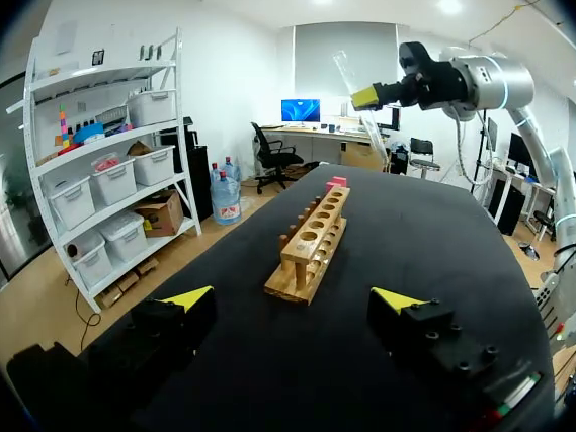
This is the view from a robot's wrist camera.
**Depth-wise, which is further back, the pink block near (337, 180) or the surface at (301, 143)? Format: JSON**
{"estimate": "surface at (301, 143)"}

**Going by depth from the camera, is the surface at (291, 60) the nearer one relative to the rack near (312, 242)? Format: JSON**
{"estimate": false}

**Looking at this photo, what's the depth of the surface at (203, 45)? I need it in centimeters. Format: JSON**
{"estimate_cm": 161.5}

